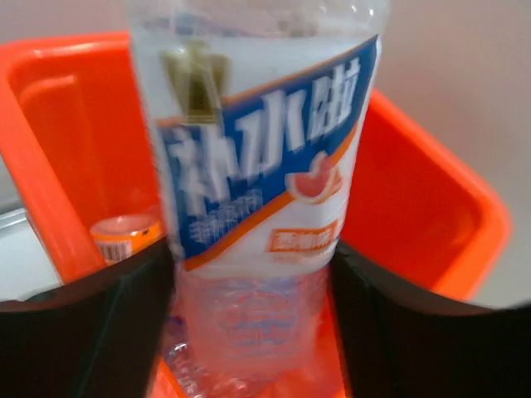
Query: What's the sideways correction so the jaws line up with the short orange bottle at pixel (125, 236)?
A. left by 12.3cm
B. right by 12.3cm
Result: A
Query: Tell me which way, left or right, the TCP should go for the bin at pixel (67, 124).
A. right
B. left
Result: B
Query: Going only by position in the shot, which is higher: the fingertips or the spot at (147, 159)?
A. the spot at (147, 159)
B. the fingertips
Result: A
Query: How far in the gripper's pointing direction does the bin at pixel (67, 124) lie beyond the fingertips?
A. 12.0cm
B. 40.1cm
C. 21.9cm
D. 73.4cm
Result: A
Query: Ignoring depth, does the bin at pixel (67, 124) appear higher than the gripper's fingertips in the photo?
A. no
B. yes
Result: B
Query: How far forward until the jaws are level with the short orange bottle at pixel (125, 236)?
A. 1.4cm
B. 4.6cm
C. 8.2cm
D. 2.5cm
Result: C
